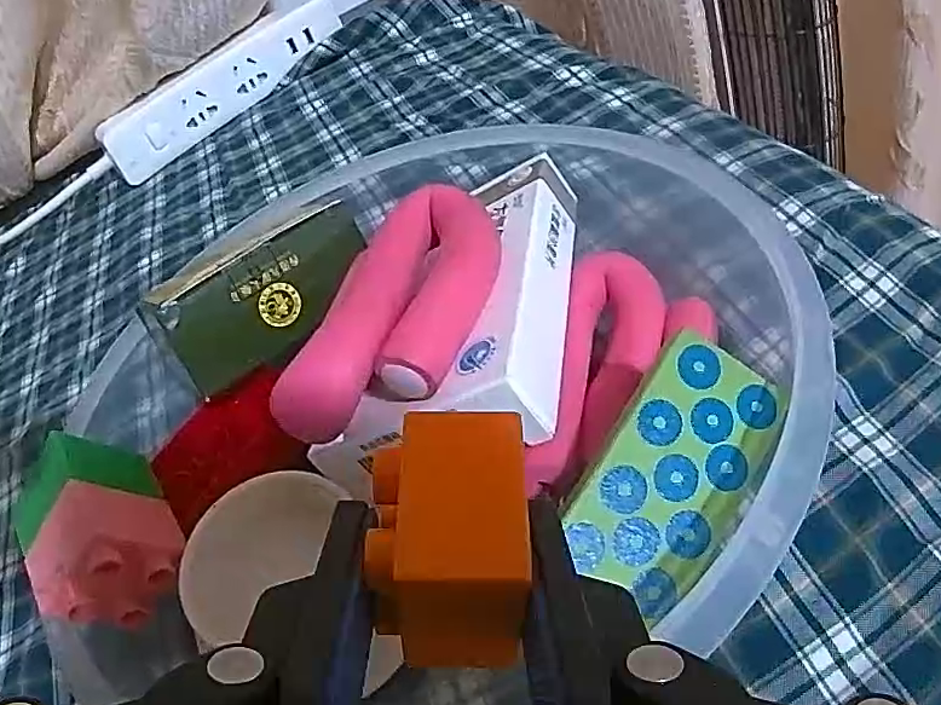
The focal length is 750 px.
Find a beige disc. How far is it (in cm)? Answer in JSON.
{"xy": [249, 555], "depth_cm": 16.8}
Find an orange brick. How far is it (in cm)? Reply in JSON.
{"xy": [455, 537], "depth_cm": 10.1}
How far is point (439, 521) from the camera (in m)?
0.103
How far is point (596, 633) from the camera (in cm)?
8.5
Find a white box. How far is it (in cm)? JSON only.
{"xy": [540, 276], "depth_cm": 18.3}
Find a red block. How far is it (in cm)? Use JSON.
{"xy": [225, 446], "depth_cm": 20.4}
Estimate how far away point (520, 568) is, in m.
0.097
